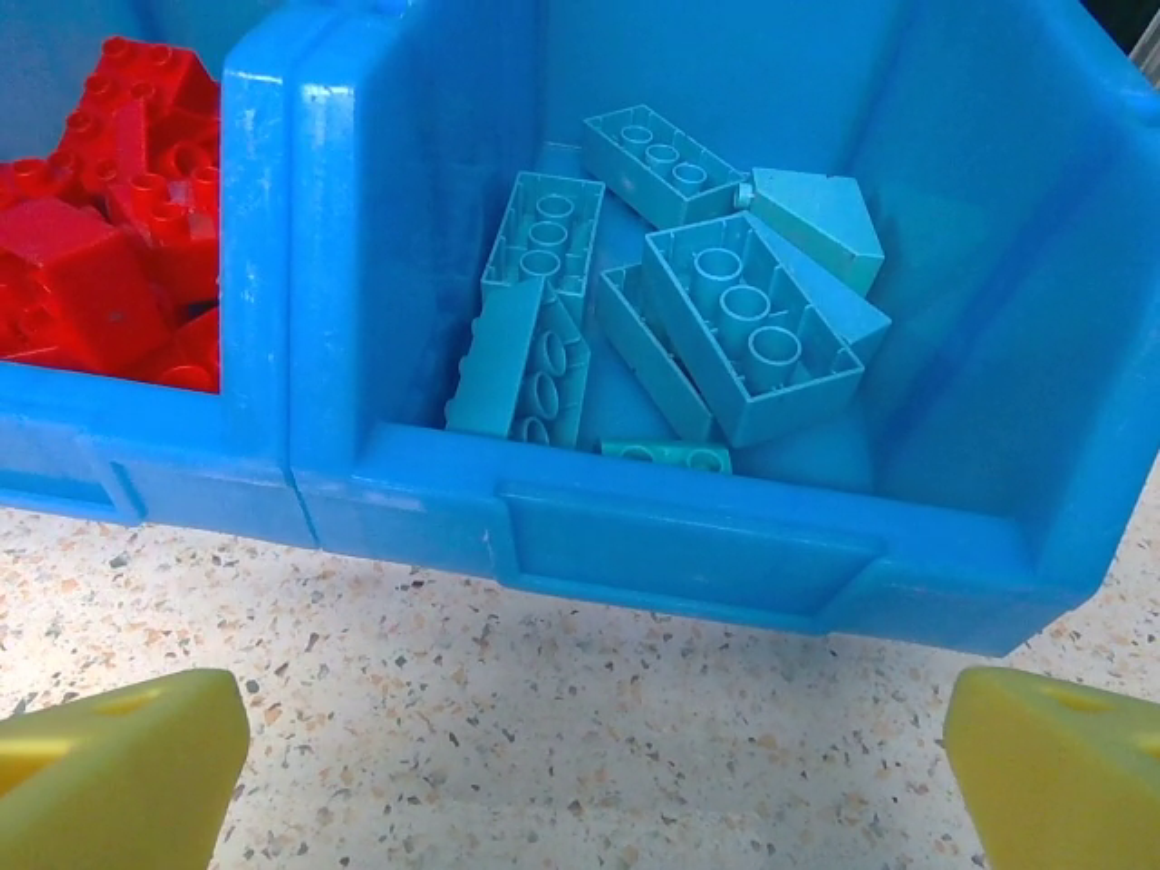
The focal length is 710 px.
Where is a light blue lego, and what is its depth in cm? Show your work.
Position in the image: (675, 182)
Edges: (631, 205), (683, 133)
Apparent size = sqrt((683 - 631)^2 + (205 - 133)^2) = 89 px
True size: about 3.4 cm
Depth = focal length * true size / apparent size = 710 * 3.4 / 89 = 27.1 cm
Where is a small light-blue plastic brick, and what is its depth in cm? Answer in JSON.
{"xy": [767, 363], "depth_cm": 16.9}
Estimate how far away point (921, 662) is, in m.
0.178
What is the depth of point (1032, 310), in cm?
14.5
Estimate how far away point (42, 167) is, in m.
0.217
